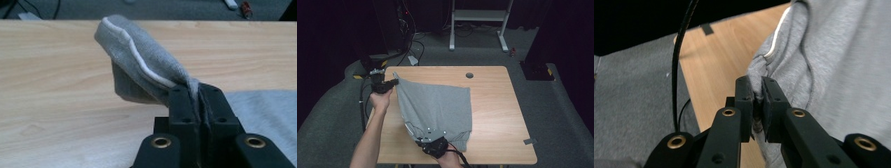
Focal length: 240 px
A string stretched from the shorts seen at 150,68 to the spot at pixel 176,26 would measure 30.6 cm.
Of the spot at pixel 279,119 and the shorts seen at 150,68, the one in front from the camera's view is the shorts seen at 150,68.
The camera is separated from the spot at pixel 179,25 by 42.2 cm.
The distance between the camera and the spot at pixel 99,51 comes out to 35.0 cm.
Seen from the camera, the spot at pixel 220,71 lies at a depth of 36.7 cm.
Relative to the camera, the spot at pixel 39,49 sits at a depth of 33.5 cm.
The distance separating the spot at pixel 220,71 and the spot at pixel 169,97 is roughly 29.1 cm.
